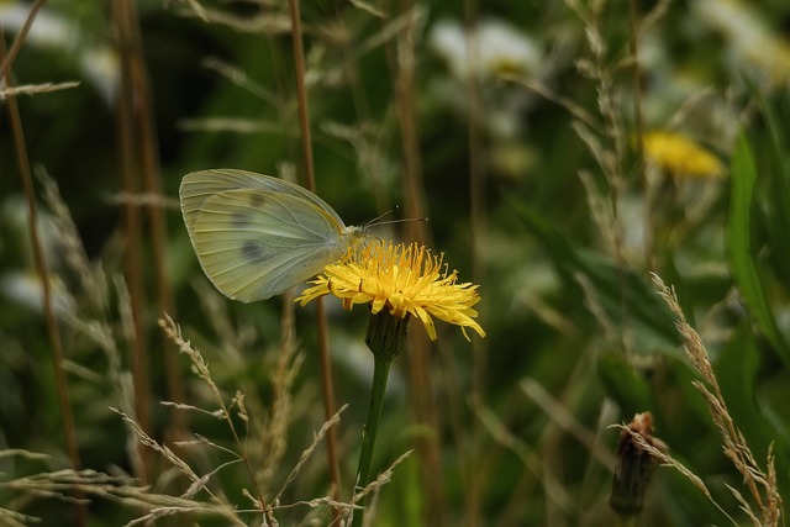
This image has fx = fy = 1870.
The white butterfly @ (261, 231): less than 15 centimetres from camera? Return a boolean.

false

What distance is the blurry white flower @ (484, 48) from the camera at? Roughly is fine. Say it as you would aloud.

sixty-eight centimetres

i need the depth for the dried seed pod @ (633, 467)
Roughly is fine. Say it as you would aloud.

thirty-four centimetres

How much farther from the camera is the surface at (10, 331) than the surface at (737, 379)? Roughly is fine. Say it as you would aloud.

twenty-one centimetres

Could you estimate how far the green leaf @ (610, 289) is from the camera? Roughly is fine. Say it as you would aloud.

forty-two centimetres

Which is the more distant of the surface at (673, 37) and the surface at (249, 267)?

the surface at (673, 37)

